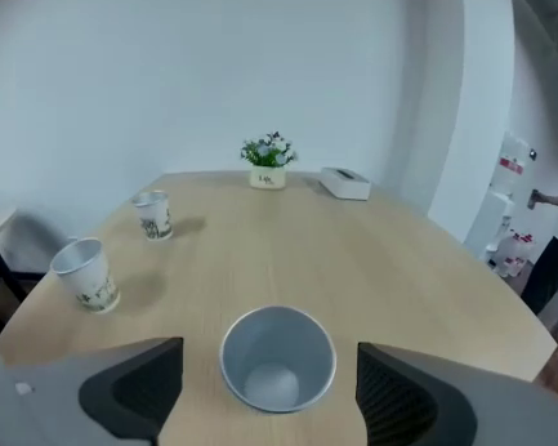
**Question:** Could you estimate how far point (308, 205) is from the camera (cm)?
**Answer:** Around 56.3cm.

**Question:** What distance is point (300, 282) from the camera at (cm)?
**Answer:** That's 28.2cm.

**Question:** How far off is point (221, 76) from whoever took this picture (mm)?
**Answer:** Maybe 667mm.

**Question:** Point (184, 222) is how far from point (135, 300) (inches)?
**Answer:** Best guess: 9.4in.

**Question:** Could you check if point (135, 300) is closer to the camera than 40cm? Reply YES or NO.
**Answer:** YES

